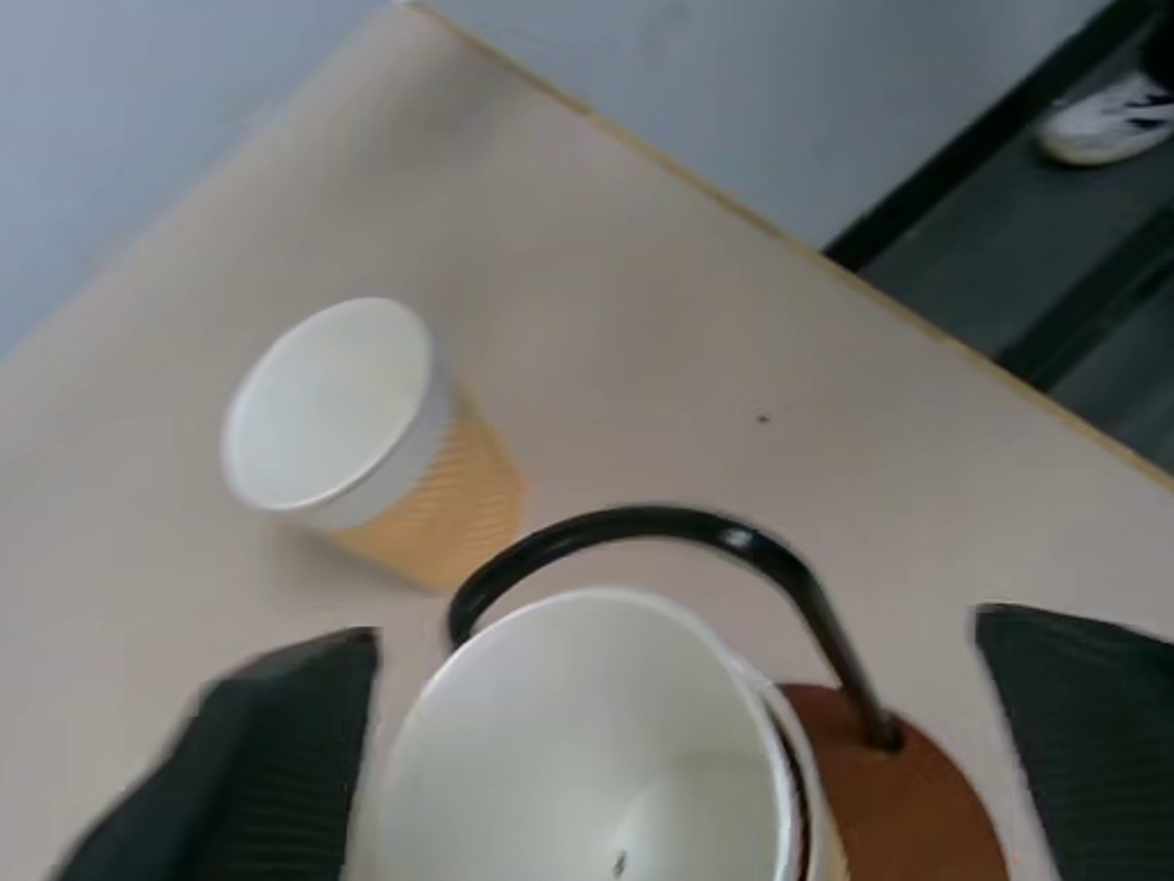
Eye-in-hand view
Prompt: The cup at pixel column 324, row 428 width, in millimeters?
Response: 67 millimeters

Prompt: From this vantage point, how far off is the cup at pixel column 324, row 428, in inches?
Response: 10.6 inches

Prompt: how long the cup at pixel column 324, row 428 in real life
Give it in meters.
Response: 0.096 meters

